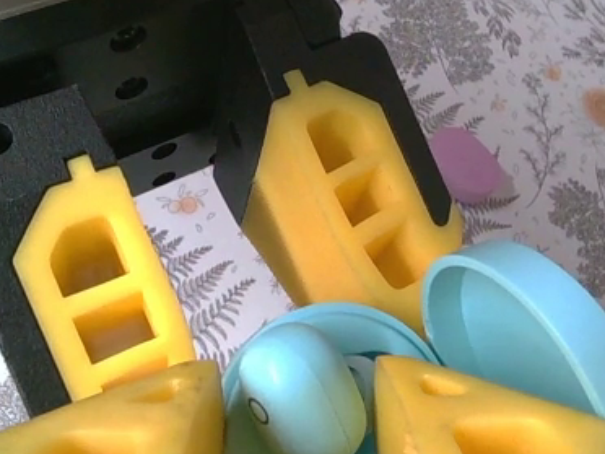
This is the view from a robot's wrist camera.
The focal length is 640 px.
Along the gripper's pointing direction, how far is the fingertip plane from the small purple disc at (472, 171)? approximately 33.8 centimeters
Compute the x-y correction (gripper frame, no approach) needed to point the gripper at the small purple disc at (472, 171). right: 13.3 centimeters, then down: 14.0 centimeters
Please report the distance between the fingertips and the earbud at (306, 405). approximately 1.0 centimeters
